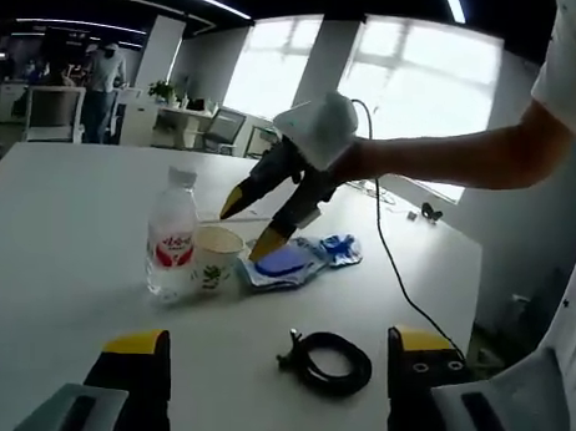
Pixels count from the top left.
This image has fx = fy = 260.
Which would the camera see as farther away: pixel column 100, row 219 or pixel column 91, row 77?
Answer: Pixel column 91, row 77.
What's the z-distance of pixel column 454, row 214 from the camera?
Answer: Approximately 2.05 m.
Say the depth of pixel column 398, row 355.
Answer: Approximately 0.08 m.
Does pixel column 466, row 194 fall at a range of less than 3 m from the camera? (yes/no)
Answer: Yes.
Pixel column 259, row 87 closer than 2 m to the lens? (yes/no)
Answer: No.
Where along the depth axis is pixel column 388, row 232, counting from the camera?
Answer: Approximately 0.94 m.
